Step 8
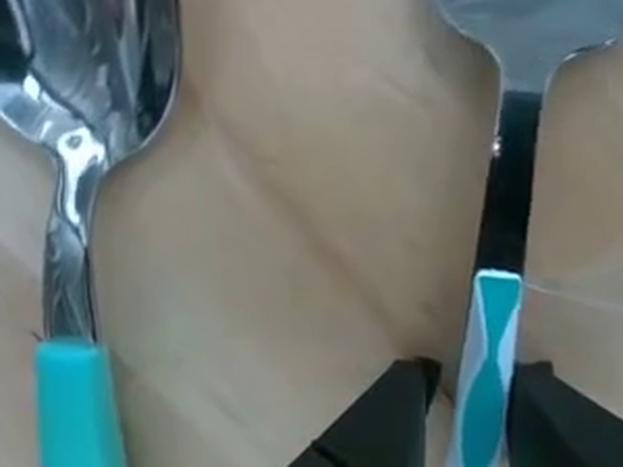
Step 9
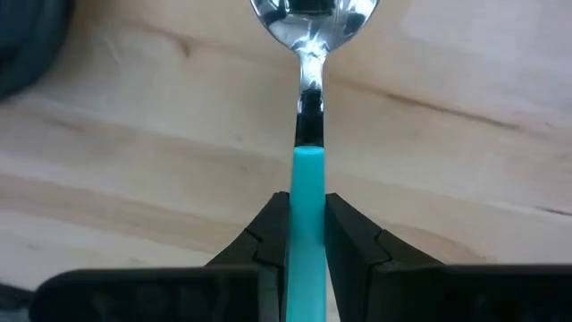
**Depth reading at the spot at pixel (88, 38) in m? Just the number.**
0.124

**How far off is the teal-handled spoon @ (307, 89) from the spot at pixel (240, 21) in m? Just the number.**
0.046

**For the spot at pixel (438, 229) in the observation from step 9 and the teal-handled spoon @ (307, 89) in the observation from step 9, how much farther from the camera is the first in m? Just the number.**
0.057

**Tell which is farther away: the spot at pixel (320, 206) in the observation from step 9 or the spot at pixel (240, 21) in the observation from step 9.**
spot at pixel (240, 21) in the observation from step 9

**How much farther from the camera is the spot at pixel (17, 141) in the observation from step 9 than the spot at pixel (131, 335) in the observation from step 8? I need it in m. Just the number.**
0.033

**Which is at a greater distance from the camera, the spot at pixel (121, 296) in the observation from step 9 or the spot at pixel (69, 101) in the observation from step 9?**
spot at pixel (69, 101) in the observation from step 9

